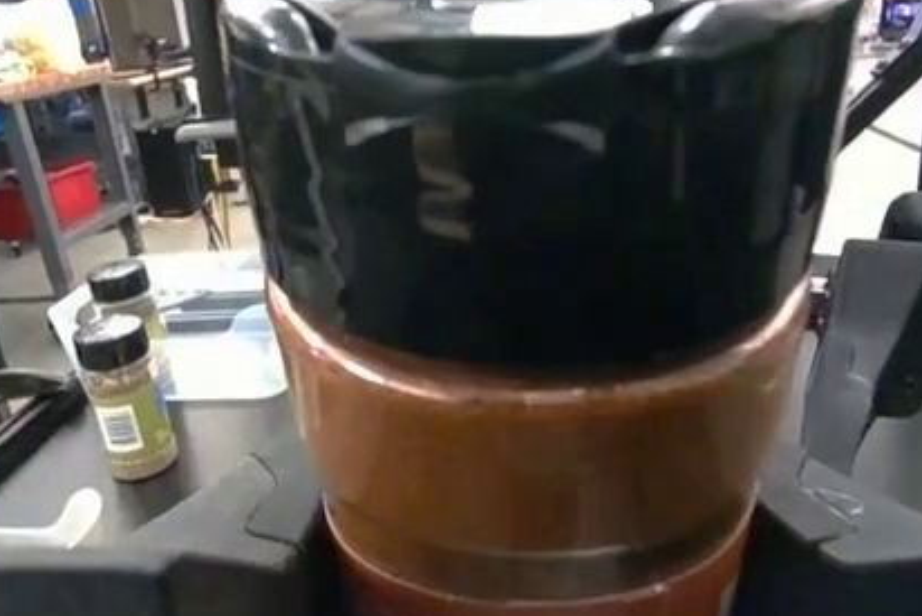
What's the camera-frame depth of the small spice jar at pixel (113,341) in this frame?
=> Approx. 0.459 metres
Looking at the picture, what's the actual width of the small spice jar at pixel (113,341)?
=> Approx. 0.041 metres
